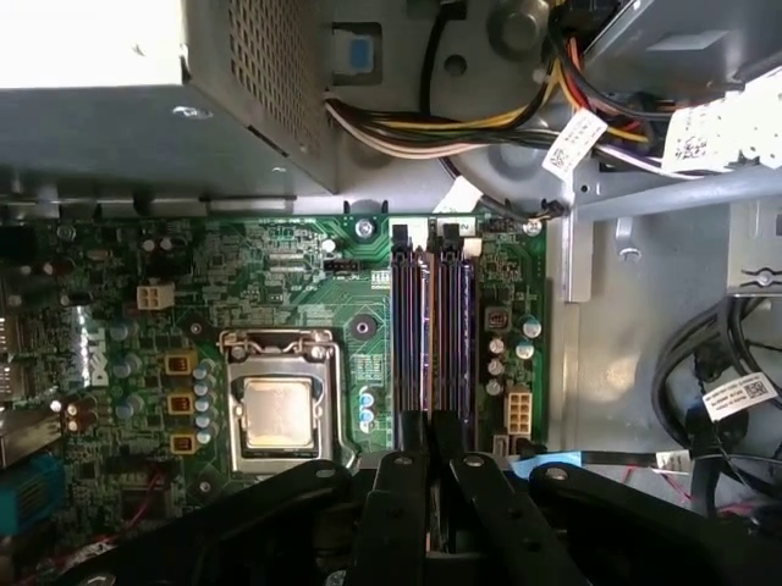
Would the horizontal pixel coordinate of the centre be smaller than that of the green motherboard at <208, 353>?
No.
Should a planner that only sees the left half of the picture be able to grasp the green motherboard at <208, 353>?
Yes.
